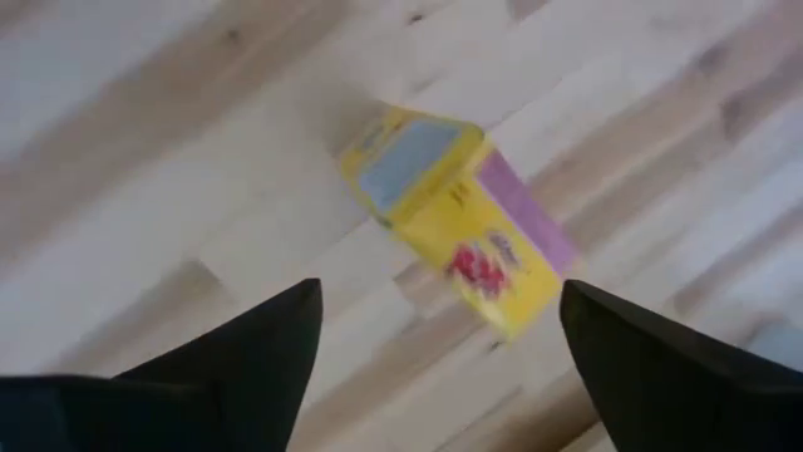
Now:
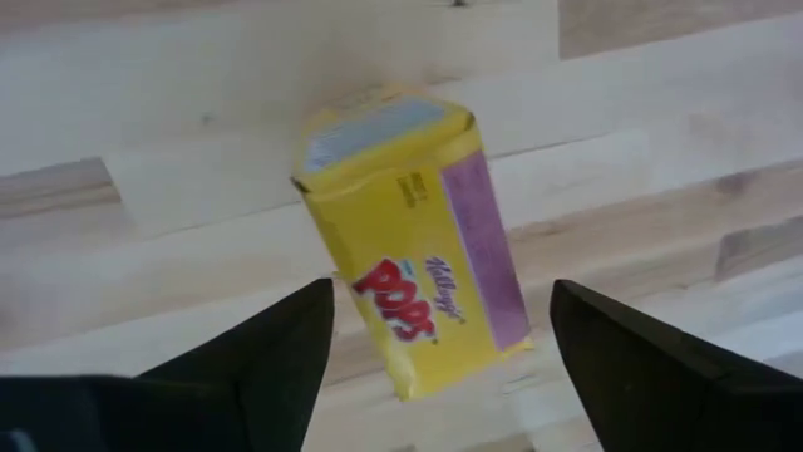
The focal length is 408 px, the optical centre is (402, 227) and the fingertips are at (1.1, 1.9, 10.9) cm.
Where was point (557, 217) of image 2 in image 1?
[565, 151]
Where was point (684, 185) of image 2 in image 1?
[667, 77]
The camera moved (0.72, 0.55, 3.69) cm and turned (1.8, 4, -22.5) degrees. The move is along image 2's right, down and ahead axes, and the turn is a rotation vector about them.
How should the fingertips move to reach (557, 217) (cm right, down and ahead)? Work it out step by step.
In image 1: (565, 151)
Lens distortion: small
Without the rotation = (565, 151) rotated by (-1.8, -4, 22.5) degrees = (547, 226)
Parallax in x = 547 - 557 = -10 px
Pixels from centre = 547 - 402 = 145 px
Depth = (focal length * move right - pixels from centre * move ahead) / parallax = (408 * 0.72 - 145 * 3.69) / (-10) = (293.76 - 535.05) / (-10) = -241.29 / (-10) = 24.1 cm
Right of the camera = (x - centre x) * depth / focal length = (557 - 402) * 24.1 / 408 = 9.2 cm
Down from the camera = (y - centre y) * depth / focal length = (217 - 227) * 24.1 / 408 = -0.6 cm
Offset = (right, down, depth) - fingertips = (9.2, -0.6, 24.1) - (1.1, 1.9, 10.9) = (8.1, -2.5, 13.2) cm
Between the fingers? no
